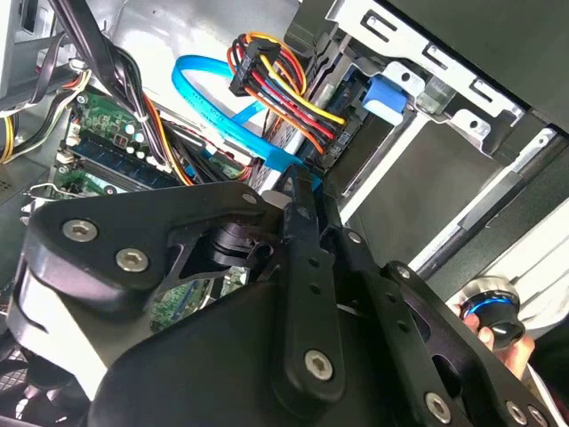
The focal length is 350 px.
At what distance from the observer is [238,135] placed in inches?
6.13

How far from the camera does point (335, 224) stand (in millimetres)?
134

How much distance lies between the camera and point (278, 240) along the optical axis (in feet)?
0.35

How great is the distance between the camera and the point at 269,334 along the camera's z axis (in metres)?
0.07

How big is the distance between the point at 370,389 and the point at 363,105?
10.7cm

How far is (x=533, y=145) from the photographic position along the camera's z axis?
0.14 meters

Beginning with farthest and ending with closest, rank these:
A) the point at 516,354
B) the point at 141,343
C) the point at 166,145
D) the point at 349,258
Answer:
1. the point at 516,354
2. the point at 166,145
3. the point at 349,258
4. the point at 141,343

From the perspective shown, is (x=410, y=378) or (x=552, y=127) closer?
(x=410, y=378)

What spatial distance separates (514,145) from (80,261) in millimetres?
152

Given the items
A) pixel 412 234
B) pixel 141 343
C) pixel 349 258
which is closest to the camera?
pixel 141 343

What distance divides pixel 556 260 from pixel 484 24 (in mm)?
379

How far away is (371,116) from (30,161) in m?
0.33

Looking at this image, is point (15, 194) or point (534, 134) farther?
point (15, 194)

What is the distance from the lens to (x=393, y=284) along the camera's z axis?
0.10 metres

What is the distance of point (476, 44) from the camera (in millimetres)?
115

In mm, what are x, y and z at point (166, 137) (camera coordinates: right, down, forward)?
(-82, -53, 249)

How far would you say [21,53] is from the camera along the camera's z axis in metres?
0.20

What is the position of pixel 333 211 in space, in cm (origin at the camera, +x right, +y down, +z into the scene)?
(2.0, 0.0, 14.0)

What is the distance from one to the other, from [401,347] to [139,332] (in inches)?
2.15

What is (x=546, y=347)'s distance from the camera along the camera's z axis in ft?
2.32

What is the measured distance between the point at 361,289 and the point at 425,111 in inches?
3.51

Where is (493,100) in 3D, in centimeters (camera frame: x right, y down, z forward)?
(7.8, -4.1, 12.9)
